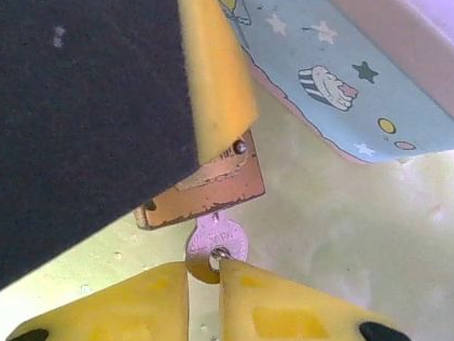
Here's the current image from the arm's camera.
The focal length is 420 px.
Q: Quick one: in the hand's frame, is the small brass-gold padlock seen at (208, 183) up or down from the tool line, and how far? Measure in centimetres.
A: Up by 2.2 cm
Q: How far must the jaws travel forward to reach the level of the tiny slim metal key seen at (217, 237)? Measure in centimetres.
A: 1.1 cm
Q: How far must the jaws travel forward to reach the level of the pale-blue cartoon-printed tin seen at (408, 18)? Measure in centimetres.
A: 1.3 cm
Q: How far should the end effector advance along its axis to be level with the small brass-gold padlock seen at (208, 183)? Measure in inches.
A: 0.2 in
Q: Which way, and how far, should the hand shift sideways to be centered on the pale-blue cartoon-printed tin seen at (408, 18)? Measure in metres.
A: Right by 0.040 m
